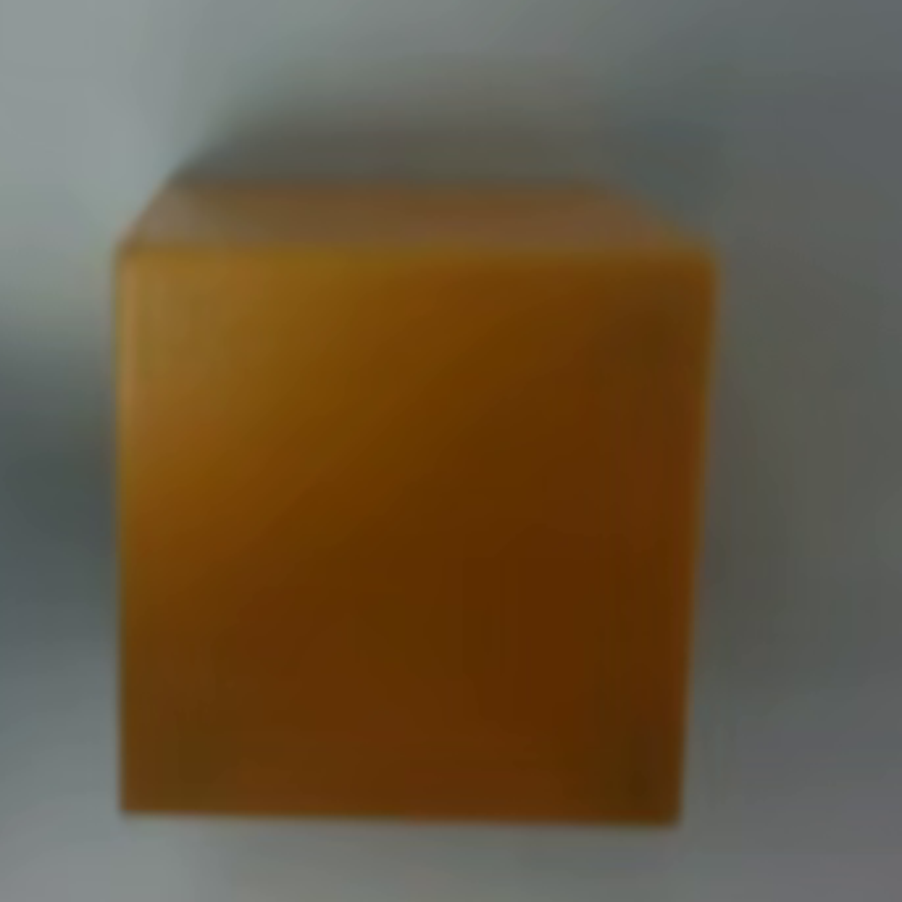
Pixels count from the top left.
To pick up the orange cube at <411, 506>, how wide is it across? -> 3.9 centimeters
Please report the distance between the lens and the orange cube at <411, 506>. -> 10.7 centimeters
